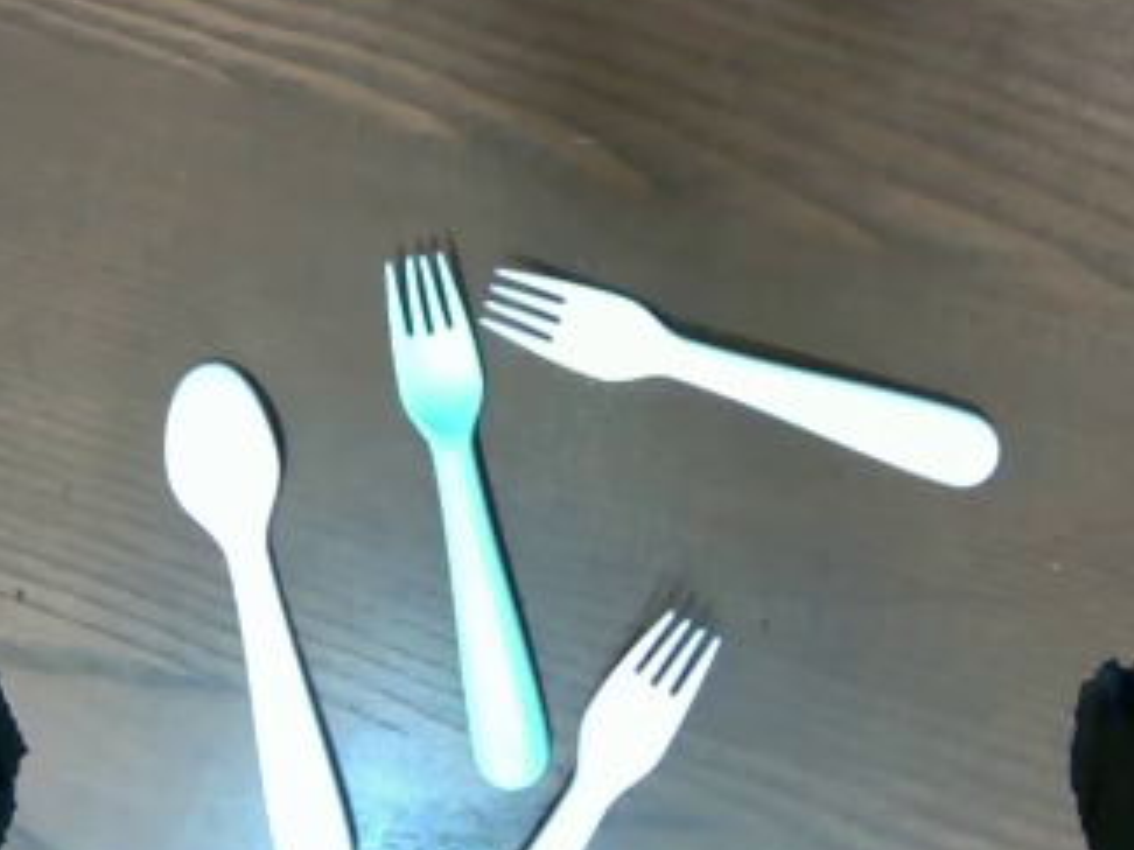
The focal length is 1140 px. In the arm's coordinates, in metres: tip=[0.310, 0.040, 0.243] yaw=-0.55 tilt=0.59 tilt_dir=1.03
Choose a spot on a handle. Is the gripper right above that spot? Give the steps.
Handle: pixel (509, 729)
Going straight down, the gripper lands at: (530, 547)
Offset right in the picture ≈ -0.006 m
Offset up in the picture ≈ -0.053 m
Picture right, in the arm's axes = (cos(yaw), sin(yaw)) = (cos(-0.55), sin(-0.55)) = (0.853, -0.523)
Picture up, in the arm's axes = (-sin(yaw), cos(yaw)) = (0.523, 0.853)
Move = offset right × picture right + offset up × picture up = -0.006 × (0.853, -0.523) + (-0.053) × (0.523, 0.853) = (-0.033, -0.042) m
Target = tip + move = (0.310, 0.040) + (-0.033, -0.042) = (0.277, -0.002) m
Length of the move = √((-0.033)² + (-0.042)²) = 0.053 m
Lined up (within 0.02 m)? 0.053 ≥ 0.02, so no
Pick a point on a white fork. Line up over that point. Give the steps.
White fork: pixel (586, 327)
Going straight down, the gripper lands at: (530, 547)
Offset right in the picture ≈ 0.016 m
Offset up in the picture ≈ 0.067 m
Picture right, in the arm's axes = (cos(yaw), sin(yaw)) = (cos(-0.55), sin(-0.55)) = (0.853, -0.523)
Picture up, in the arm's axes = (-sin(yaw), cos(yaw)) = (0.523, 0.853)
Move = offset right × picture right + offset up × picture up = 0.016 × (0.853, -0.523) + 0.067 × (0.523, 0.853) = (0.049, 0.049) m
Target = tip + move = (0.310, 0.040) + (0.049, 0.049) = (0.359, 0.089) m
Length of the move = √(0.049² + 0.049²) = 0.069 m
Lined up before moving (within 0.02 m)? 0.069 ≥ 0.02, so no
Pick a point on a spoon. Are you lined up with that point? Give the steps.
Spoon: pixel (222, 449)
Going straight down, the gripper lands at: (530, 547)
Offset right in the picture ≈ -0.094 m
Offset up in the picture ≈ 0.029 m
Picture right, in the arm's axes = (cos(yaw), sin(yaw)) = (cos(-0.55), sin(-0.55)) = (0.853, -0.523)
Picture up, in the arm's axes = (-sin(yaw), cos(yaw)) = (0.523, 0.853)
Move = offset right × picture right + offset up × picture up = -0.094 × (0.853, -0.523) + 0.029 × (0.523, 0.853) = (-0.065, 0.074) m
Target = tip + move = (0.310, 0.040) + (-0.065, 0.074) = (0.245, 0.114) m
Length of the move = √((-0.065)² + 0.074²) = 0.098 m
Lined up (within 0.02 m)? 0.098 ≥ 0.02, so no
